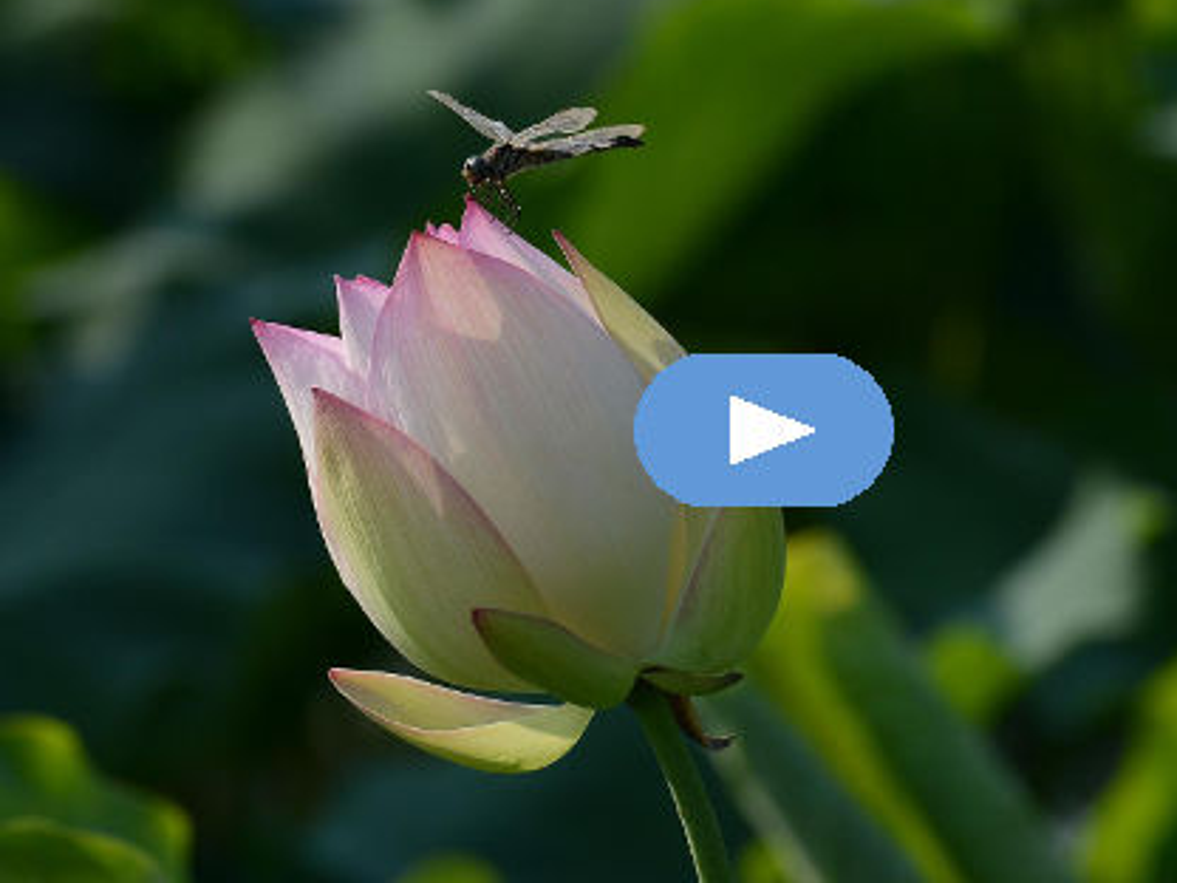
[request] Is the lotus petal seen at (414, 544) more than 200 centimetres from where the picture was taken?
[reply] No
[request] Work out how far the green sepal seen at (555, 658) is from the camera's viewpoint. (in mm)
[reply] 712 millimetres
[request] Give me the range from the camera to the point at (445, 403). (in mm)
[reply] 688 millimetres
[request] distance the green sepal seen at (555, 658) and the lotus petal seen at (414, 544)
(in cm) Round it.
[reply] 4 centimetres
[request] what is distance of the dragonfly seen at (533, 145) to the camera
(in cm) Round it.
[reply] 68 centimetres
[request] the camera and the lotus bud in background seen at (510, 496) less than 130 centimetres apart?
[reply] Yes
